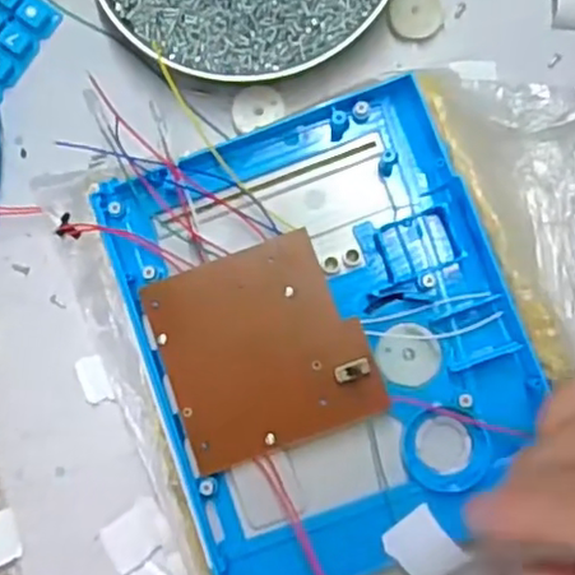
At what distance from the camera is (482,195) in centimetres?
28.4

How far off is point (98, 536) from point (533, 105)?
252 millimetres

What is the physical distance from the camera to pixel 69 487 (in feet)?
1.07

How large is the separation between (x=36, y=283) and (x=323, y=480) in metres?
0.15

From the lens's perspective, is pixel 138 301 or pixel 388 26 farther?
pixel 388 26

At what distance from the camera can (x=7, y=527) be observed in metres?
0.33

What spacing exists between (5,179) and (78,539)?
158 millimetres

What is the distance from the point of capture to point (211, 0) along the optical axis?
326mm

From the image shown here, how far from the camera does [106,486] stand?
327mm

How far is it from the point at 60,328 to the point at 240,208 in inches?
3.94

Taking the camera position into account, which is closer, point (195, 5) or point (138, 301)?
point (138, 301)

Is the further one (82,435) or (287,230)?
(82,435)

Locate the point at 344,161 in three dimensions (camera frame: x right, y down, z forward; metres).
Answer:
(0.022, -0.049, 0.296)

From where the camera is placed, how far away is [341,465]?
0.978ft

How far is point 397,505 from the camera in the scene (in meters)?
0.29

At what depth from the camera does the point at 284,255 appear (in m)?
0.29

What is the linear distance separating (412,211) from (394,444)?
0.09 m

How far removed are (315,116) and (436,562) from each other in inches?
6.52

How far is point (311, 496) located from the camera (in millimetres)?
296

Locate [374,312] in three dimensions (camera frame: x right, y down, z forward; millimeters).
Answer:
(33, 9, 293)

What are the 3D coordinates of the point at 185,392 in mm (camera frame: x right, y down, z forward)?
(-38, 39, 289)
